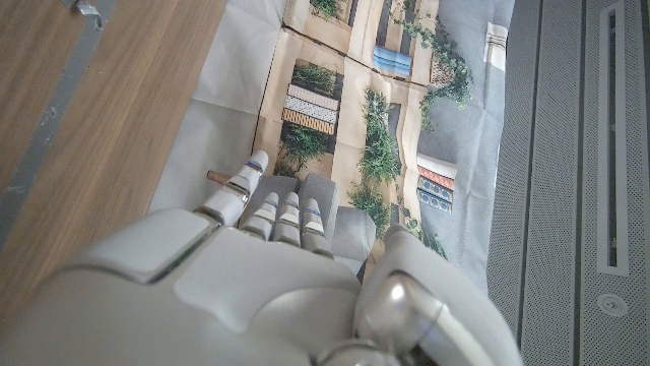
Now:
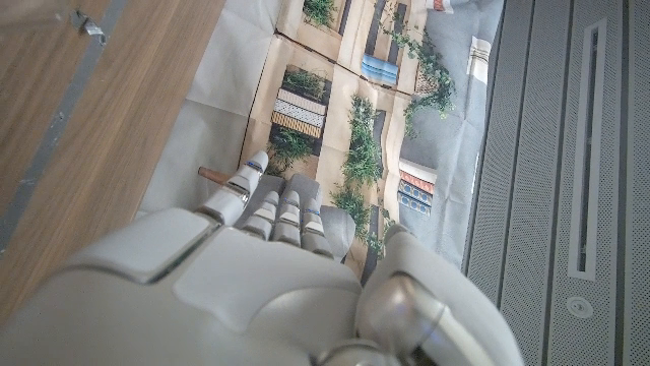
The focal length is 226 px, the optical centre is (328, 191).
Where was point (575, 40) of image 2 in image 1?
[590, 23]
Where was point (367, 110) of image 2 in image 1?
[380, 104]
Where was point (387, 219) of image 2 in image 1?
[408, 218]
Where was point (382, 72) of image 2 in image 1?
[395, 64]
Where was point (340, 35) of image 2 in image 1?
[350, 26]
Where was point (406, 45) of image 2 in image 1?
[419, 34]
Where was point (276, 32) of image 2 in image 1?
[283, 25]
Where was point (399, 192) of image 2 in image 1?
[419, 189]
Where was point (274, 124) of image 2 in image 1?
[285, 122]
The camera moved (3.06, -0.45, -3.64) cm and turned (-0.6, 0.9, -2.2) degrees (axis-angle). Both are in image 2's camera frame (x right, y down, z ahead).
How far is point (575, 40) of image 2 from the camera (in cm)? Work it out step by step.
Same point in image 1: (590, 23)
Lens distortion: small, but non-square pixels can throw off triangulation
Depth by eye ~ 119.0 cm
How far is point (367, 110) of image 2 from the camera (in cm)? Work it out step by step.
Same point in image 1: (380, 104)
Lens distortion: small, but non-square pixels can throw off triangulation
Depth by eye ~ 66.7 cm
